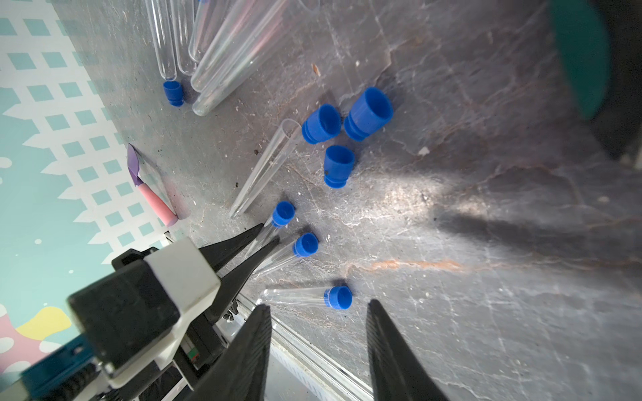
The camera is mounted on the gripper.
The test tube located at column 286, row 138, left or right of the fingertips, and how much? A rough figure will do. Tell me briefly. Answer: 2cm left.
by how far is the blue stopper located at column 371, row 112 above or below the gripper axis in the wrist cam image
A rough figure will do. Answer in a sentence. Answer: Move 8cm up.
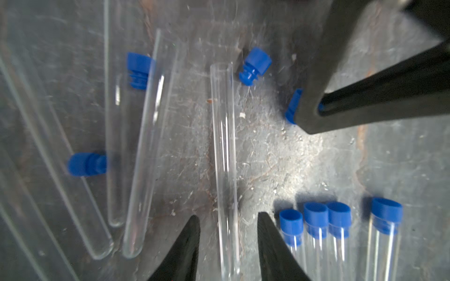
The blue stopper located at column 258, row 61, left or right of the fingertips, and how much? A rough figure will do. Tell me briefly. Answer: 2cm right.
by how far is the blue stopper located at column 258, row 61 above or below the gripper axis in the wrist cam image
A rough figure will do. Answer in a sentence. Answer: Move 8cm up.
